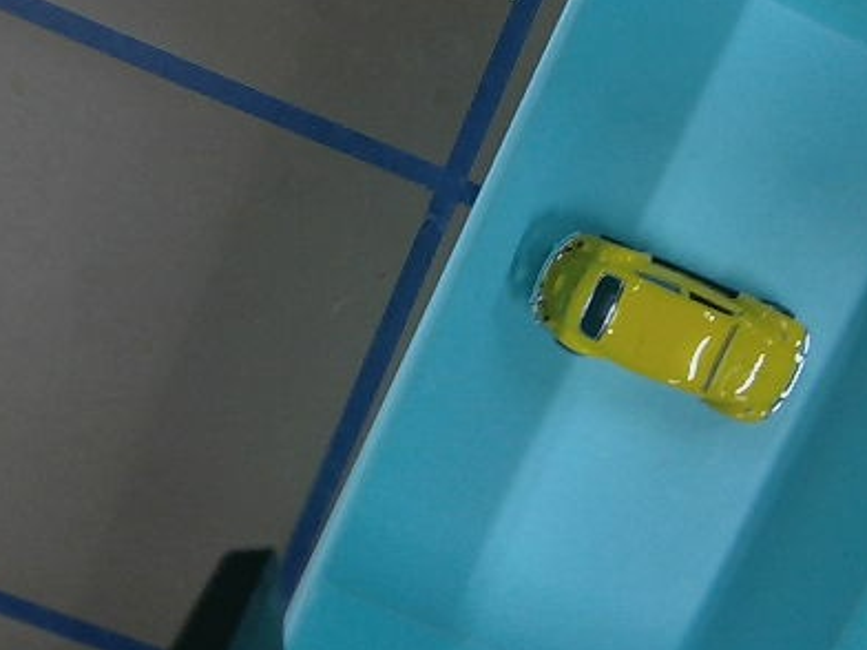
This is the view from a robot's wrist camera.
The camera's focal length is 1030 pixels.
How far am I from the yellow beetle car at 618,303, measured at the fingertips? Answer in a sentence.
Answer: Measured from the fingertips, the yellow beetle car at 618,303 is 226 mm away.
